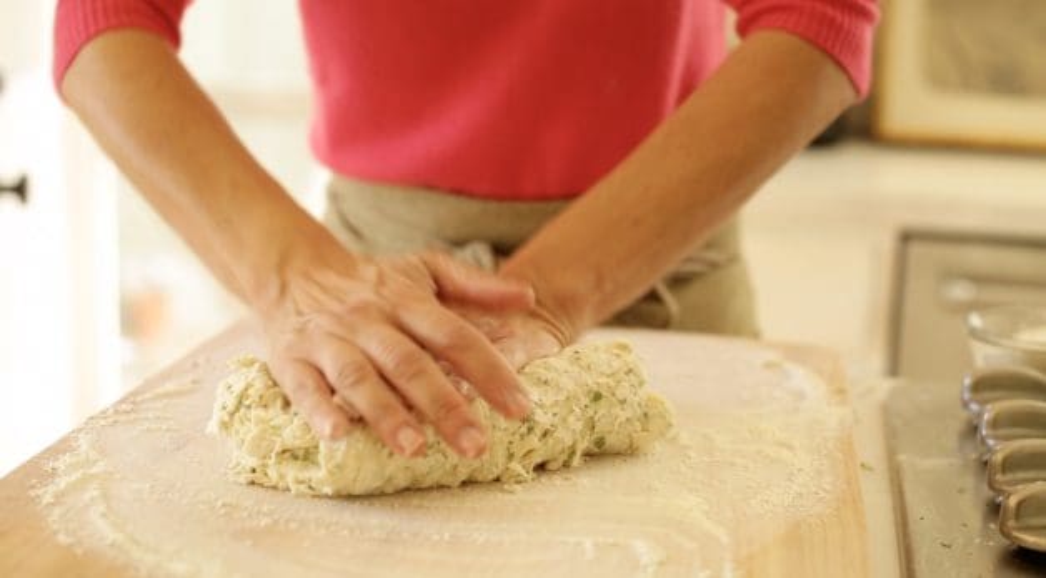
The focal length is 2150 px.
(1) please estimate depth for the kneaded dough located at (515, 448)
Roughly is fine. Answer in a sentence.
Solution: The distance between the lens and the kneaded dough located at (515, 448) is 1.4 metres.
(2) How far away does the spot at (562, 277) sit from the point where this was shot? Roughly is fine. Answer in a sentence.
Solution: The spot at (562, 277) sits 1.5 metres from the camera.
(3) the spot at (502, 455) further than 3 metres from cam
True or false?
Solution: false
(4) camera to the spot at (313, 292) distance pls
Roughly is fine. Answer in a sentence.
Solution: The distance from the camera to the spot at (313, 292) is 1.4 metres.
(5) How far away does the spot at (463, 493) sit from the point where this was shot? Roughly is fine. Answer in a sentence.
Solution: In camera coordinates, the spot at (463, 493) has a depth of 1.3 metres.
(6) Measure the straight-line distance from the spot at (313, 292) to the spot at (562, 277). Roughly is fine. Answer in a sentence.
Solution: The straight-line distance between the spot at (313, 292) and the spot at (562, 277) is 0.2 metres.
